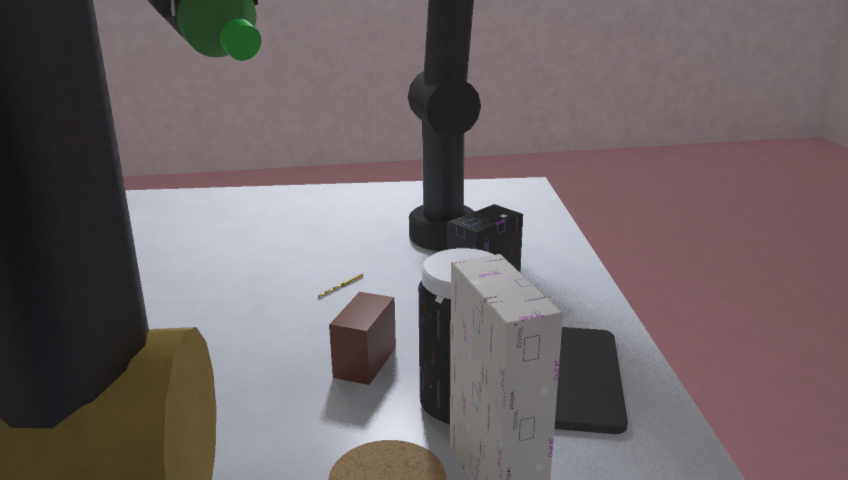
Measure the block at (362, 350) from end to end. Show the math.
Physical size ≈ 8.7 cm
Endpoints: (362, 292), (362, 383)
Size in the image = 383 − 292 = 91 px
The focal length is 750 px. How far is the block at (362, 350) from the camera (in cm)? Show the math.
Depth = focal length × physical size ÷ size in the image = 750 × 8.7 ÷ 91 = 71.7 cm
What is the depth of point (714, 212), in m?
3.331
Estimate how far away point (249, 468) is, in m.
0.584
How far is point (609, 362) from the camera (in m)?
0.699
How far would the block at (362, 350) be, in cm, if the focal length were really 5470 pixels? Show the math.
Depth = focal length × physical size ÷ size in the image = 5470 × 8.7 ÷ 91 = 523.0 cm
